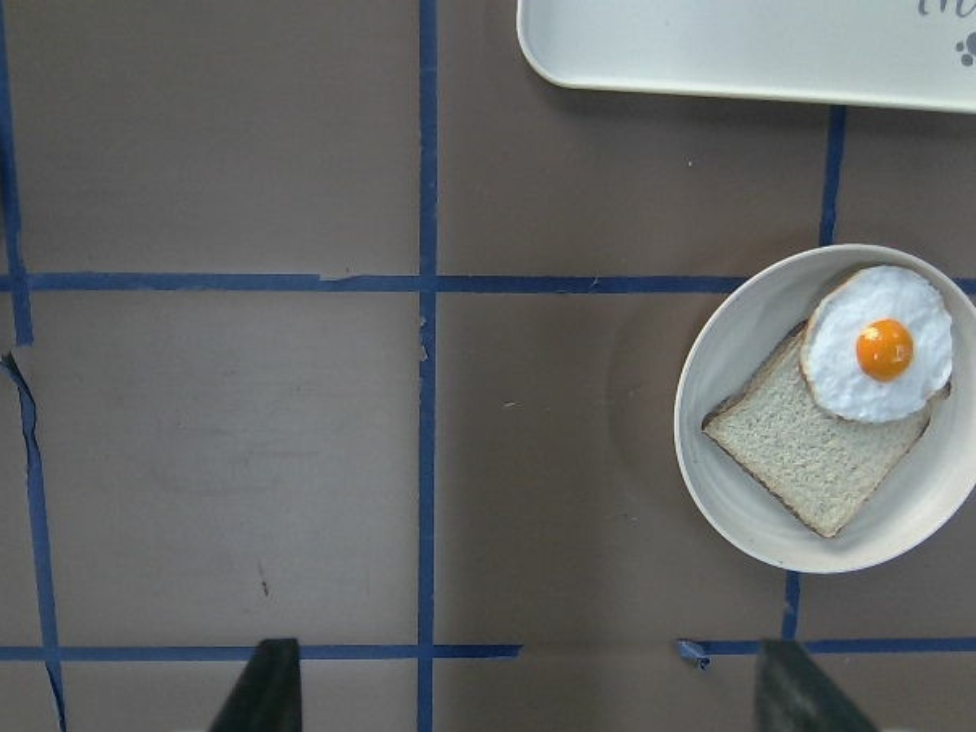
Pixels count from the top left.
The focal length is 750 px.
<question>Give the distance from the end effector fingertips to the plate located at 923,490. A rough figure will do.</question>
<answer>42 cm</answer>
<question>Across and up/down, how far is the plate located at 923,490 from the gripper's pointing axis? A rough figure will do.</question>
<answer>28 cm to the right and 4 cm down</answer>
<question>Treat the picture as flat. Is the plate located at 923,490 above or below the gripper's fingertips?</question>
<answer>above</answer>
